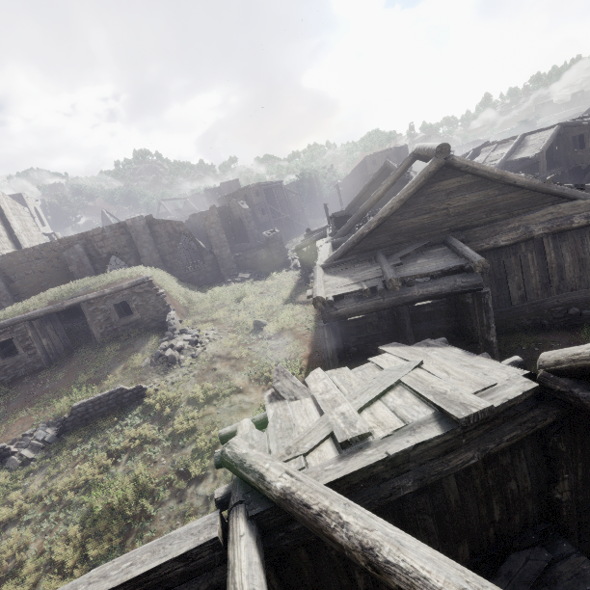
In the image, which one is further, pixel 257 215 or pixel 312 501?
pixel 257 215

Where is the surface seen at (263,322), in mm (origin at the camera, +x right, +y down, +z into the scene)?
(-1541, 1347, 15237)

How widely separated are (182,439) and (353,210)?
19464 millimetres

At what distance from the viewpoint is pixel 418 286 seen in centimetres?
876

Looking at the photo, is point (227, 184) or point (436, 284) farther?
point (227, 184)

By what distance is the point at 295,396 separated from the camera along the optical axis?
645 cm

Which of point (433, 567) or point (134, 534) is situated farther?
point (134, 534)

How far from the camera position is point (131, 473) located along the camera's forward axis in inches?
368

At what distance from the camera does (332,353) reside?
959 centimetres

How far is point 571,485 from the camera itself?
494cm

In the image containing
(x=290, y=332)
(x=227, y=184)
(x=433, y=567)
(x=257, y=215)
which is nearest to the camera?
(x=433, y=567)

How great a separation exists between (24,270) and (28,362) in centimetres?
953

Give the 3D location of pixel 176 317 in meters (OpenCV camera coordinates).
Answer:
(-6.44, 1.23, 16.84)

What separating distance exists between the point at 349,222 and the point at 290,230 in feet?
131

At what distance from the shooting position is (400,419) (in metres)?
4.54

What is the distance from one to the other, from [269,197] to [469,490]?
165ft

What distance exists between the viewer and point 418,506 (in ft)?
14.4

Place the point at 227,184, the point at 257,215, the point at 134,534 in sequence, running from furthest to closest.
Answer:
the point at 227,184
the point at 257,215
the point at 134,534

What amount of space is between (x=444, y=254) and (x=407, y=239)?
1488 mm

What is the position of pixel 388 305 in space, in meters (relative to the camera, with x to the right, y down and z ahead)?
(2.69, 0.29, 8.92)

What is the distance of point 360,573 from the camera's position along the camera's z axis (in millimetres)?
4622

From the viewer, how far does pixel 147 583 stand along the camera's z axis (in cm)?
367

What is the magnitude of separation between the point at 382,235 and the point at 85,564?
11.9 m
